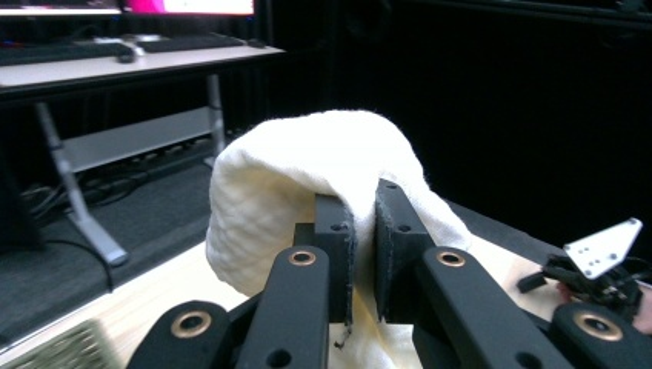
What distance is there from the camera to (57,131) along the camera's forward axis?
4.730ft

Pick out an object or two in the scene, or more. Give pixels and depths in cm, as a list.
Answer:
- white cloth [308,177]: 9.8 cm

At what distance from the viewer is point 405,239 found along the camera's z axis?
0.256ft

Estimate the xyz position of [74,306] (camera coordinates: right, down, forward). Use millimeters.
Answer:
(-912, 442, 1199)

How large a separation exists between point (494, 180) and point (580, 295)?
2.323ft

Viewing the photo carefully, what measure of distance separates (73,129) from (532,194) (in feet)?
6.32

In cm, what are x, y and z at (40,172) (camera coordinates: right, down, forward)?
(-136.3, -5.7, 158.1)

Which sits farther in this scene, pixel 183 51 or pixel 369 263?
pixel 183 51

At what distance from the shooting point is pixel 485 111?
3.516 ft

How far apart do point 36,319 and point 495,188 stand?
5.373ft

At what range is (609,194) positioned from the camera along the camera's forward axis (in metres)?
0.90

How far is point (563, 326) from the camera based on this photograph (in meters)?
0.06

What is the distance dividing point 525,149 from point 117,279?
1.53m

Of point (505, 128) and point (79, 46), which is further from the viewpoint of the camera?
point (79, 46)

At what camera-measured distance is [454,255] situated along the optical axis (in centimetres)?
7.3

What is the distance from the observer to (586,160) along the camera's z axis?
91.8 cm

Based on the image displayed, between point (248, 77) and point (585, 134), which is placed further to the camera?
point (248, 77)

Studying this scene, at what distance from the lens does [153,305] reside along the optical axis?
0.44 m
